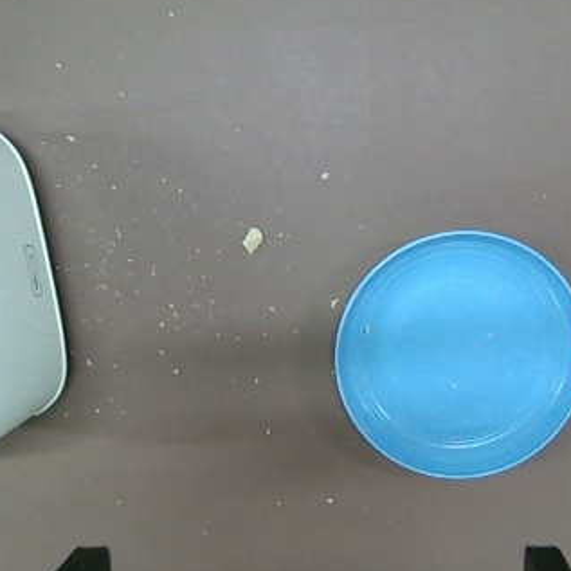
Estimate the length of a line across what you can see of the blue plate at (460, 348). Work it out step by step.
True size: about 20.0 cm
Opposite edges: (462, 231), (462, 478)
Size in the image = 478 - 231 = 247 px
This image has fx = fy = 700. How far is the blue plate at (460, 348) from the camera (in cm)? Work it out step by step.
Depth = focal length * true size / size in the image = 700 * 20.0 / 247 = 56.7 cm
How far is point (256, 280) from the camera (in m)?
0.55
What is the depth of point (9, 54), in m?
0.52
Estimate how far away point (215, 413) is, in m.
0.57
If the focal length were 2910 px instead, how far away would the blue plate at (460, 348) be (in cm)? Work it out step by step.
Depth = focal length * true size / size in the image = 2910 * 20.0 / 247 = 235.6 cm
